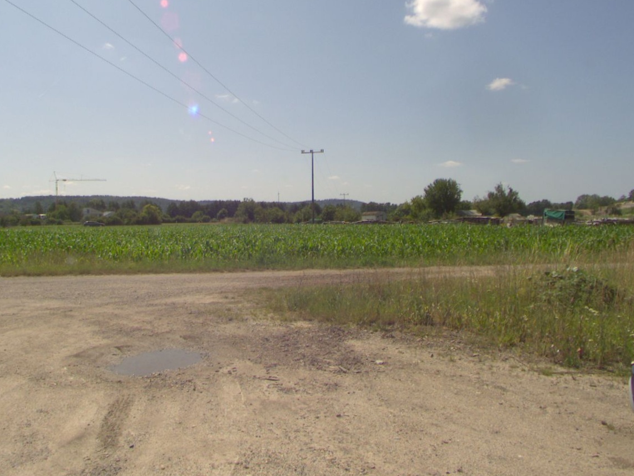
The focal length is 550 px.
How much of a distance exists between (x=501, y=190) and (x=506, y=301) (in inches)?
3133

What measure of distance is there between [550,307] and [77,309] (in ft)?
23.6

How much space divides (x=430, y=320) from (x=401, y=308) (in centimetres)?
55

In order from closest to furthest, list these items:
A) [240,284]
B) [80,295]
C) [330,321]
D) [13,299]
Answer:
1. [330,321]
2. [13,299]
3. [80,295]
4. [240,284]

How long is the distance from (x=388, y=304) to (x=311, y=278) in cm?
511

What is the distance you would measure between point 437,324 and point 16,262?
559 inches

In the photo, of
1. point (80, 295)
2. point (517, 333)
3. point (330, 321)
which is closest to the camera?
point (517, 333)

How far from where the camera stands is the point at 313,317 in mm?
8574

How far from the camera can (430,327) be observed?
758 centimetres

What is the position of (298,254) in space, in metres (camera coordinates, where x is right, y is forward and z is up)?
(-0.65, 18.31, -0.53)

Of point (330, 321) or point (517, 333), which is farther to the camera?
point (330, 321)

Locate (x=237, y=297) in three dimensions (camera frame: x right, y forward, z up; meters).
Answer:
(-1.60, 10.80, -1.15)

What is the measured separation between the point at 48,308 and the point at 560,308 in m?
7.86

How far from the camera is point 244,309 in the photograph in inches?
371

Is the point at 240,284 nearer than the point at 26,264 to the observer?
Yes

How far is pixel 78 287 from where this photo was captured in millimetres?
11647

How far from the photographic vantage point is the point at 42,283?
12.2 meters

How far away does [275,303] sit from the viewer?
9.60 meters

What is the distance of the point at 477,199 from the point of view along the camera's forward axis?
265 feet

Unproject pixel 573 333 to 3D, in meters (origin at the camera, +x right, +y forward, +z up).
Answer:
(3.01, 7.06, -1.08)

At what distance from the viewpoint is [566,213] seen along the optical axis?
64999 millimetres

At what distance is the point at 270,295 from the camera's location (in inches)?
414

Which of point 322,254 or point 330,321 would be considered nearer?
point 330,321
